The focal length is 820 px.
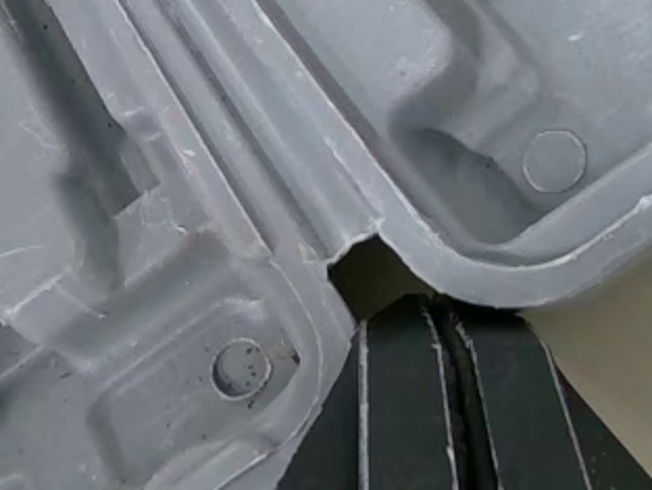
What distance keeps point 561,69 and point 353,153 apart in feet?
0.094

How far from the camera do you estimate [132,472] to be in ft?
0.353

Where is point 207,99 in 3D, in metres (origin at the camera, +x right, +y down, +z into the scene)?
(-0.015, -0.019, 0.107)

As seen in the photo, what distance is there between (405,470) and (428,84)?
51 millimetres

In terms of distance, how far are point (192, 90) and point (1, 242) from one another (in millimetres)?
34

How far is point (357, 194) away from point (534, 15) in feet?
0.113

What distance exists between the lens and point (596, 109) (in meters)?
0.097

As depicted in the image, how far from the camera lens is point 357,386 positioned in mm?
78

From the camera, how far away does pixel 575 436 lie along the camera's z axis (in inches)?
2.67

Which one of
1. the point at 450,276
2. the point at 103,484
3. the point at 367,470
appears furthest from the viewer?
the point at 103,484

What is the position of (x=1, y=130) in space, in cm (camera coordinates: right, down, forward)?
(-4.7, -1.7, 12.0)

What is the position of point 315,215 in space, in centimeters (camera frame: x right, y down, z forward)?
(-0.1, -0.3, 9.5)

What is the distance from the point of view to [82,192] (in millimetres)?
114

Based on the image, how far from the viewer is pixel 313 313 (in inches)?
3.52

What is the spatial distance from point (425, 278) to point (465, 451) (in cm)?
2.4

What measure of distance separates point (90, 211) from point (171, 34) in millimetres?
26

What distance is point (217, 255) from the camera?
4.20 inches

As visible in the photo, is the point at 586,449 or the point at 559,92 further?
the point at 559,92

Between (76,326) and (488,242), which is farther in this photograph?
(76,326)

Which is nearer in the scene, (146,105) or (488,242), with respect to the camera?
(488,242)

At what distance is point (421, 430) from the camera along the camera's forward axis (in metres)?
0.068

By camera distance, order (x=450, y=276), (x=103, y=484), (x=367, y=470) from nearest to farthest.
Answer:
(x=367, y=470)
(x=450, y=276)
(x=103, y=484)

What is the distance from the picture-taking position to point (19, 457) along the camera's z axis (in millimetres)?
114
